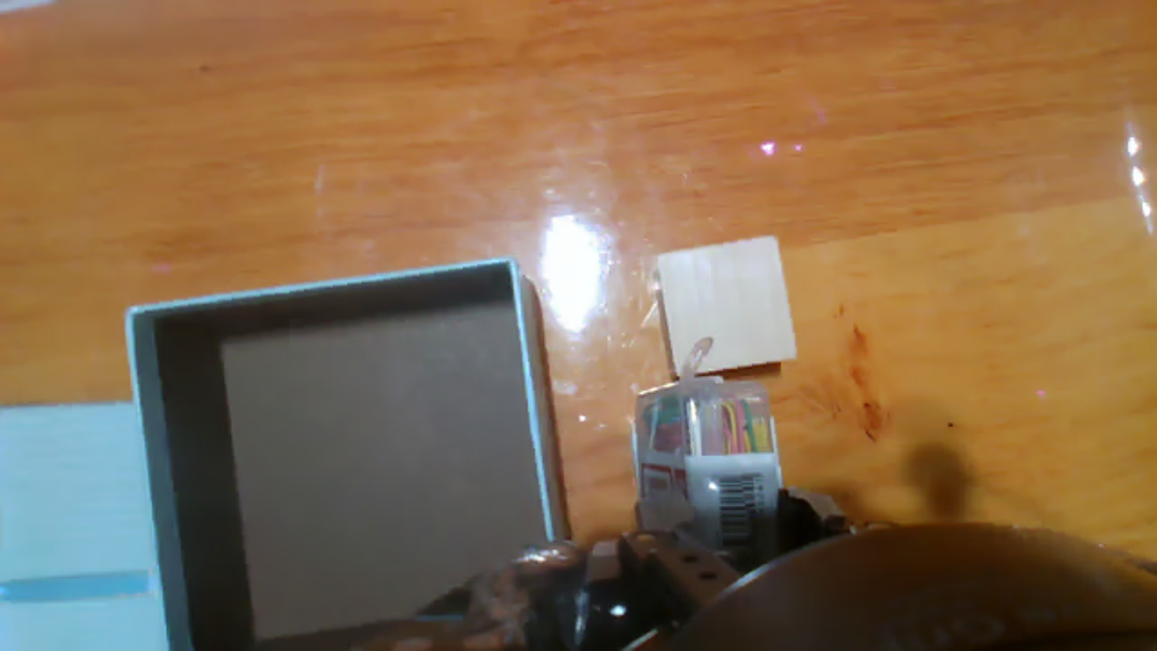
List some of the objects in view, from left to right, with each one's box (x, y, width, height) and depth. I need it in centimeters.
1. open gray box: [127, 260, 441, 391]; 34.8 cm
2. light wooden square block: [658, 237, 139, 136]; 32.4 cm

